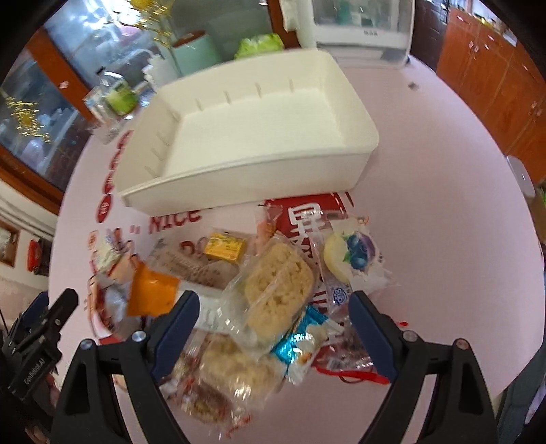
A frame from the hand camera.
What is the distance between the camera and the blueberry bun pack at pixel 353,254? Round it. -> Seen from the camera, the blueberry bun pack at pixel 353,254 lies at a depth of 18 centimeters.
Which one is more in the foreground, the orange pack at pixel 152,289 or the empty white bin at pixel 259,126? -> Checking the orange pack at pixel 152,289 against the empty white bin at pixel 259,126, the one with less depth is the orange pack.
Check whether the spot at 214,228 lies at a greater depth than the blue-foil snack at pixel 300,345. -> yes
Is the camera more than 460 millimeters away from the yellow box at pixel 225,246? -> no
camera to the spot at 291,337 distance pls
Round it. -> The camera sees the spot at 291,337 at a depth of 18 centimeters.
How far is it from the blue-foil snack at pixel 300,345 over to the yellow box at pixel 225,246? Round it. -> Straight-line distance, the blue-foil snack at pixel 300,345 to the yellow box at pixel 225,246: 13 centimeters.
